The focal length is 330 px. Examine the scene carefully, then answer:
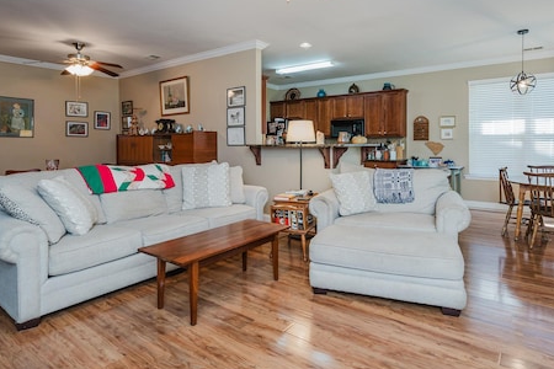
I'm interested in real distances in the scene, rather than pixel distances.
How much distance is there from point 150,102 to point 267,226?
4.66 m

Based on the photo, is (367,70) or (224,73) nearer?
(224,73)

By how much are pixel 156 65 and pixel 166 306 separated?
16.3ft

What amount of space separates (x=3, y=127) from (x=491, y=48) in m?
8.16

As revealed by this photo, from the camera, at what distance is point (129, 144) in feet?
21.6

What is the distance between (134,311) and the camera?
2559 mm

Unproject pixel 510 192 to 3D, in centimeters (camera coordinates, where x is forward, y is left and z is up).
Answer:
(412, -304, -10)

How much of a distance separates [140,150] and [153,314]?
443cm

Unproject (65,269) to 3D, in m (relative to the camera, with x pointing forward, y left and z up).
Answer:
(2.48, 1.42, -0.56)

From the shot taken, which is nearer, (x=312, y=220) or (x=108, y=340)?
(x=108, y=340)

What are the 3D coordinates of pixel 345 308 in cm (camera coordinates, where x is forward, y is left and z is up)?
(247, -51, -88)

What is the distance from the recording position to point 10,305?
2412 millimetres

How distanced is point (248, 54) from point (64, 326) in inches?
153

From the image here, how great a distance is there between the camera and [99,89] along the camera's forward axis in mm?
7000

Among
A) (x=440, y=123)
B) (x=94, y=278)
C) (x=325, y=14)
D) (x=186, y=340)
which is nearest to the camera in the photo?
(x=186, y=340)

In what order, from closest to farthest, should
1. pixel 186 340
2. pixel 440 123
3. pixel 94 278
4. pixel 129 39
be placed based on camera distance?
pixel 186 340, pixel 94 278, pixel 129 39, pixel 440 123

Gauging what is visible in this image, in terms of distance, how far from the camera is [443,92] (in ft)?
19.5

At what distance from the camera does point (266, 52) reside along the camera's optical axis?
5.31 meters

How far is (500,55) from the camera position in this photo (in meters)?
5.16

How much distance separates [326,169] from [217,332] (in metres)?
2.66

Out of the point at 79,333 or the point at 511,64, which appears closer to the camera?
the point at 79,333

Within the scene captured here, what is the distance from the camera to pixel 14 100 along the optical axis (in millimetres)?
6112

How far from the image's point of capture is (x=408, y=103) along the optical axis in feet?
20.9
